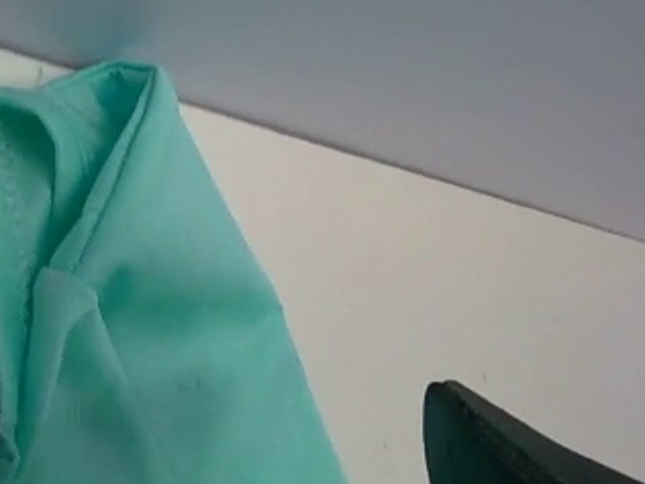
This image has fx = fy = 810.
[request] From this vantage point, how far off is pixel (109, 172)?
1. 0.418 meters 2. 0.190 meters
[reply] 2.
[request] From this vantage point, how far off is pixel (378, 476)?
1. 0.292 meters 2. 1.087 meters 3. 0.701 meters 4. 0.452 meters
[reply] 1.
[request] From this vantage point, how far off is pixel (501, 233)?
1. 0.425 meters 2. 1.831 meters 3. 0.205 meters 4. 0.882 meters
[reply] 1.
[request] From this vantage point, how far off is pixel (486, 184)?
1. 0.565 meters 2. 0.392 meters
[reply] 2.
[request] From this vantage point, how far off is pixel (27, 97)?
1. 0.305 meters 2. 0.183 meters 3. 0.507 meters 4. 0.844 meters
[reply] 2.
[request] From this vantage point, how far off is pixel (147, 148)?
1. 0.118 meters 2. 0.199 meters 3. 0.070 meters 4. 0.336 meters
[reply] 2.
